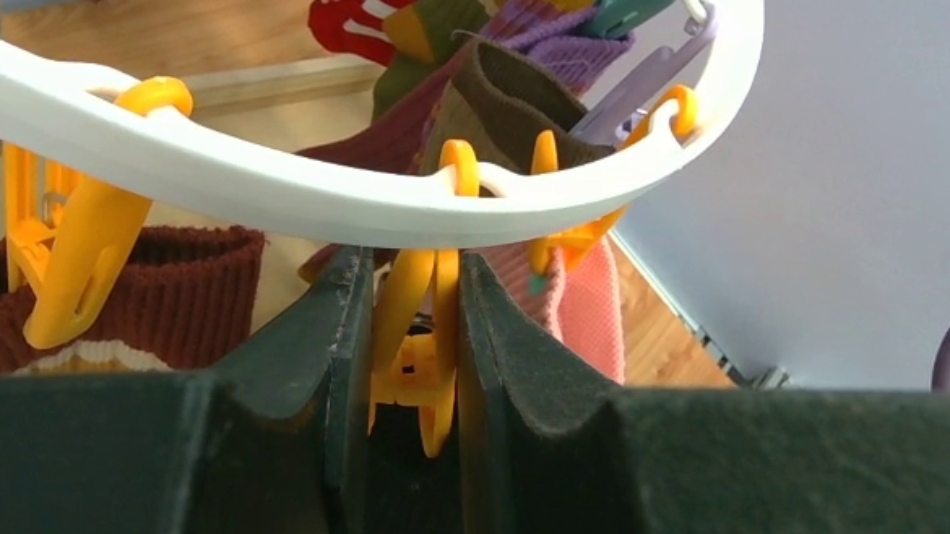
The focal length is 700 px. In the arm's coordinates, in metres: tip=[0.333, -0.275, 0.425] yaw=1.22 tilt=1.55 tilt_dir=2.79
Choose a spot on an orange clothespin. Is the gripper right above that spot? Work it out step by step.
Orange clothespin: pixel (418, 349)
Where the gripper would land: (416, 264)
Error right in the picture ≈ 0.001 m
Error up in the picture ≈ -0.019 m
Picture right, in the arm's axes = (cos(yaw), sin(yaw)) = (cos(1.22), sin(1.22)) = (0.344, 0.939)
Picture up, in the arm's axes = (-sin(yaw), cos(yaw)) = (-0.939, 0.344)
Move = error right * picture right + error up * picture up = 0.001 * (0.344, 0.939) + (-0.019) * (-0.939, 0.344) = (0.018, -0.006) m
Target = tip + move = (0.333, -0.275) + (0.018, -0.006) = (0.351, -0.281) m
Distance to move = sqrt(0.018^2 + (-0.006)^2) = 0.019 m
Lined up (within 0.02 m)? 0.019 < 0.02, so yes
